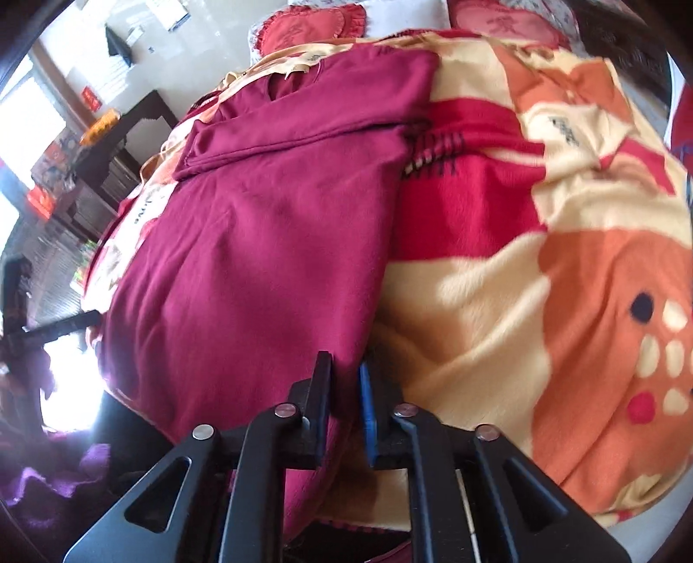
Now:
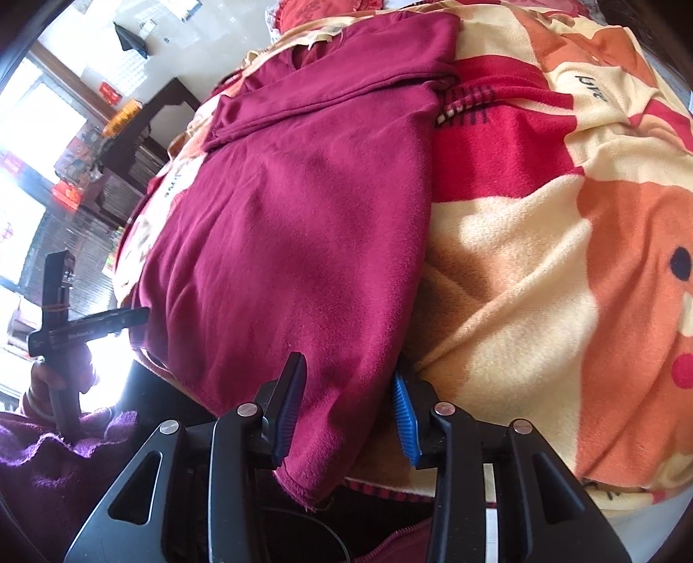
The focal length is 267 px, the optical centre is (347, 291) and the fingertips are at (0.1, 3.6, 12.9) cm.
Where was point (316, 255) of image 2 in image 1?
[279, 310]
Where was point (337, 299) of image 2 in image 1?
[298, 357]
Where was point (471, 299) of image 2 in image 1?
[427, 362]
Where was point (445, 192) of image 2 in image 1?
[407, 250]
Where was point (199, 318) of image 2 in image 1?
[169, 360]
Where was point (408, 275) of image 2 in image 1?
[359, 337]
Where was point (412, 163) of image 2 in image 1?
[374, 218]
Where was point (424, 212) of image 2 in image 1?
[378, 271]
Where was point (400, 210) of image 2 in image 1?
[357, 267]
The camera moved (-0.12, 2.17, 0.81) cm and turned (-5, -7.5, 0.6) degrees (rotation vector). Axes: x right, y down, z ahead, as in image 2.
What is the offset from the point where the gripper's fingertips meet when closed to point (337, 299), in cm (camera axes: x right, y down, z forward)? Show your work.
In image 1: (298, 357)
Lens distortion: too large to triangulate
Estimated depth ≈ 15.2 cm
Right of the camera = (x - centre x) × depth / focal length = (337 - 347) × 15.2 / 267 = -0.6 cm
Down from the camera = (y - centre y) × depth / focal length = (299 - 291) × 15.2 / 267 = 0.5 cm
Offset = (right, down, depth) - fingertips = (-0.6, 0.5, 15.2) - (0.1, 3.6, 12.9) = (-0.7, -3.1, 2.3) cm
Between the fingers? no
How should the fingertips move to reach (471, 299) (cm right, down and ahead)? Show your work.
In image 1: (427, 362)
Lens distortion: too large to triangulate
Estimated depth ≈ 12.4 cm
Right of the camera ≈ 6.2 cm
Down from the camera ≈ 0.4 cm
Offset = (right, down, depth) - fingertips = (6.2, 0.4, 12.4) - (0.1, 3.6, 12.9) = (6.1, -3.2, -0.5) cm
Between the fingers? no
